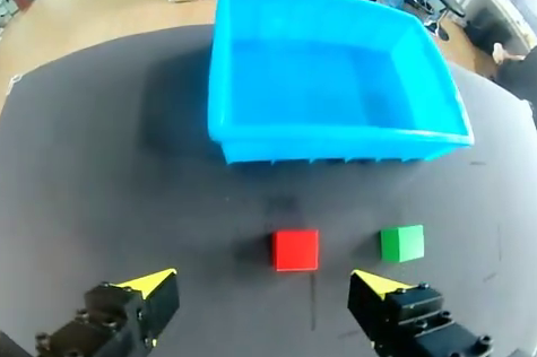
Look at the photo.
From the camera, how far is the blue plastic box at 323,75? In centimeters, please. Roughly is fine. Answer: 23 centimeters
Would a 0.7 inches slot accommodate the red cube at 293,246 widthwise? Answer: no
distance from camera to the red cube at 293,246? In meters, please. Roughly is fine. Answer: 0.17 meters
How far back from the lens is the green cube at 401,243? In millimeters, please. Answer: 168 millimeters
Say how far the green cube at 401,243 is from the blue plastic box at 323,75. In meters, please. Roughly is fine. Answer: 0.18 meters
